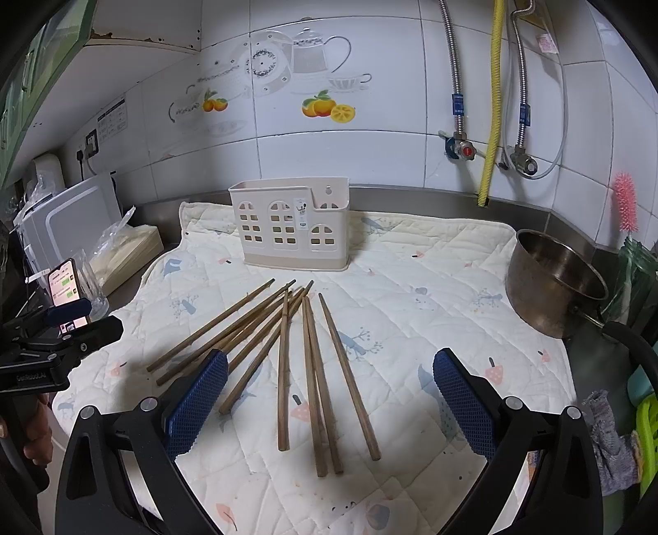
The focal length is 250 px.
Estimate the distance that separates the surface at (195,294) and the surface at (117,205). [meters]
Best guess: 0.439 m.
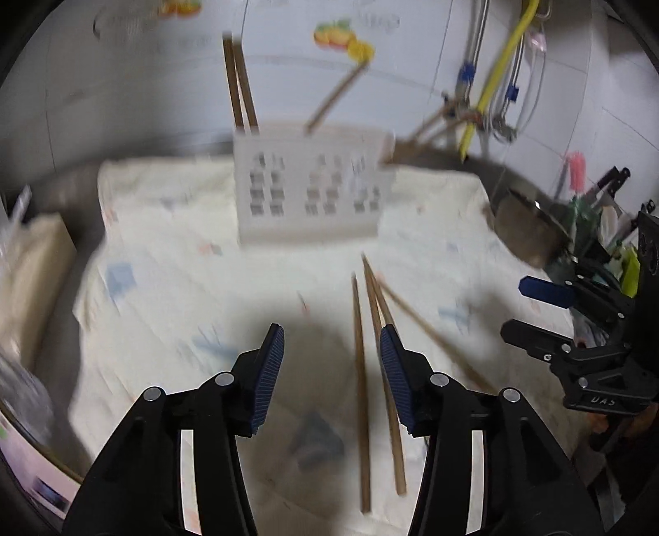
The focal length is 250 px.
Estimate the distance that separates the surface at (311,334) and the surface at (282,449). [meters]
Best guess: 0.108 m.
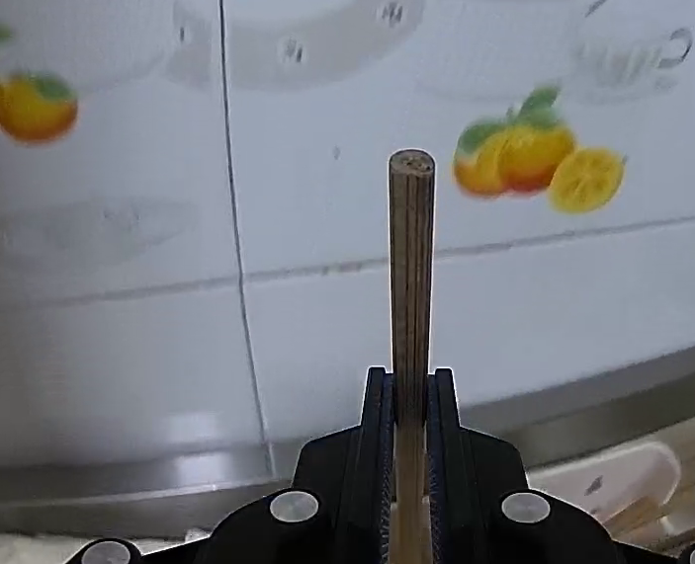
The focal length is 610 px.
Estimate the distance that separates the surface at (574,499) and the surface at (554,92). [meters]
Best guess: 0.207 m.
